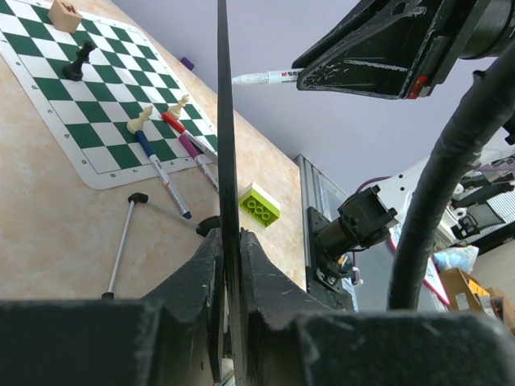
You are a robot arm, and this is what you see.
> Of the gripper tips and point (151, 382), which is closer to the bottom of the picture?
Point (151, 382).
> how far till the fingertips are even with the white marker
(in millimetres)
157 millimeters.
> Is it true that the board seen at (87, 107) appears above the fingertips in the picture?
Yes.
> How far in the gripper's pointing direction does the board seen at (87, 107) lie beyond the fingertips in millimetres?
298 millimeters.
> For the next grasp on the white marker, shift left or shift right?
Right.
